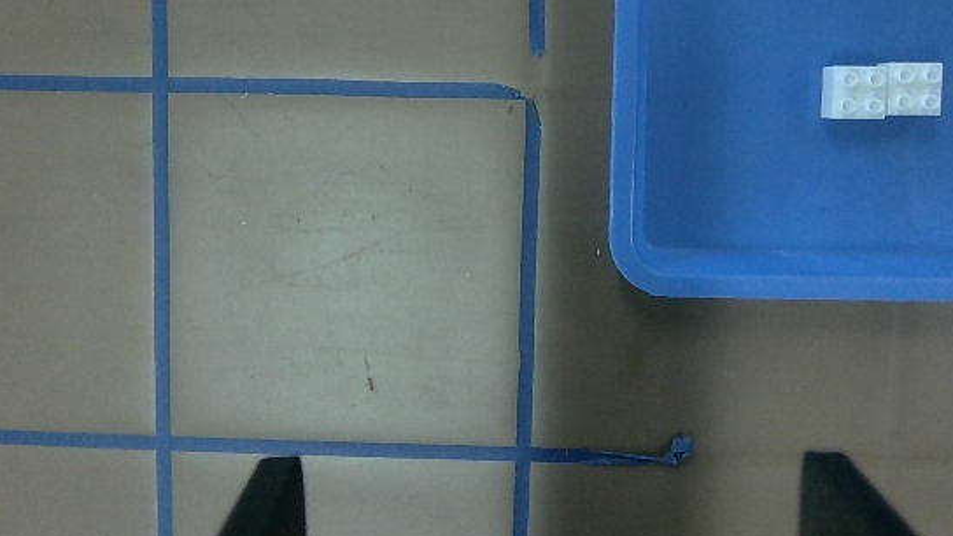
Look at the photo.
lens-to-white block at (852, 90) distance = 49.2 centimeters
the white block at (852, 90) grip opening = 3.6 centimeters
